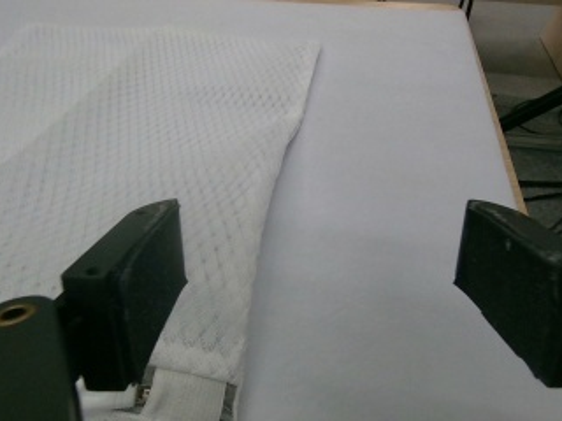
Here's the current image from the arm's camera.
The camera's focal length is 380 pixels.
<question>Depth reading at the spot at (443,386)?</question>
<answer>13.6 cm.</answer>
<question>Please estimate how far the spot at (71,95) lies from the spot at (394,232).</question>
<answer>25.6 cm.</answer>
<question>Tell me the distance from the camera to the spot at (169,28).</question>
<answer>36.2 cm.</answer>
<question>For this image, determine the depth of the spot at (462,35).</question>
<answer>33.3 cm.</answer>
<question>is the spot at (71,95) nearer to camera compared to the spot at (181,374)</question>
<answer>Nope.</answer>
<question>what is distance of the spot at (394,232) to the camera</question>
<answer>18.6 cm.</answer>
